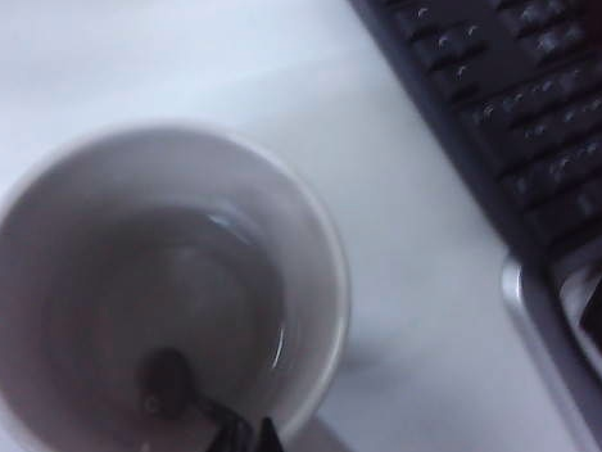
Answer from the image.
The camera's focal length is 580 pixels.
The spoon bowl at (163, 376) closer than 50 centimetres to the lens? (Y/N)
Y
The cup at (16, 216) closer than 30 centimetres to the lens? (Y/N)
Y
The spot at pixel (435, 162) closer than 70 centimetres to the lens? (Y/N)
Y
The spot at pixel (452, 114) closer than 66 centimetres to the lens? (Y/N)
Y
